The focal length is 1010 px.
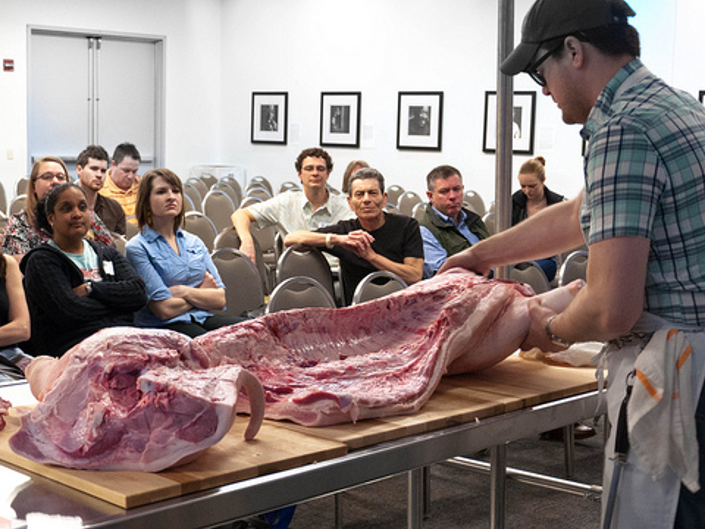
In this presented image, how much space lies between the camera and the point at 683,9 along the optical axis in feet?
35.5

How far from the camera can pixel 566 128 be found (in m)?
11.7

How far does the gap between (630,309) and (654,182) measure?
22 centimetres

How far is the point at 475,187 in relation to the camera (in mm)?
12781

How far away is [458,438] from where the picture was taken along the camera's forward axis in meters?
2.00

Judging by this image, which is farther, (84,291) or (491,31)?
(491,31)

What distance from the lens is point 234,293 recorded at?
5.14m

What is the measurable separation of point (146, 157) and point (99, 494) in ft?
45.5

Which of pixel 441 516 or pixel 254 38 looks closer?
pixel 441 516

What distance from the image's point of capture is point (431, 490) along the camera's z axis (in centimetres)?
433

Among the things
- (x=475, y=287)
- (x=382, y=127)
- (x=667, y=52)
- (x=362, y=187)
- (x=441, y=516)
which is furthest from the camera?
(x=382, y=127)

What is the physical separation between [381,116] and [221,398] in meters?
12.3

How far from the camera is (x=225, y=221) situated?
952 cm

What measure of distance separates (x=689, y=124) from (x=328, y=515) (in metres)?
2.63

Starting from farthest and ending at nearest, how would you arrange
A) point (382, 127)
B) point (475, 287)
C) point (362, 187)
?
point (382, 127) > point (362, 187) > point (475, 287)

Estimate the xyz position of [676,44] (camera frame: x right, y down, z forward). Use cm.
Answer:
(346, -235, 1089)

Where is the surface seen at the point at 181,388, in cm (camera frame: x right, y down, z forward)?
(-29, 21, 168)

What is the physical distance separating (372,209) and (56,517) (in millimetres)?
4143

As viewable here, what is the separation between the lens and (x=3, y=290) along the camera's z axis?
3.85 metres

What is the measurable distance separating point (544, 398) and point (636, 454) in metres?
0.42

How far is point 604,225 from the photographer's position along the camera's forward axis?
1747 mm

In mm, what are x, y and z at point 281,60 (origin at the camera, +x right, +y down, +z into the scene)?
(-1048, -2991, 14854)

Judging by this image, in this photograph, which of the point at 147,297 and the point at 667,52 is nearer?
the point at 147,297
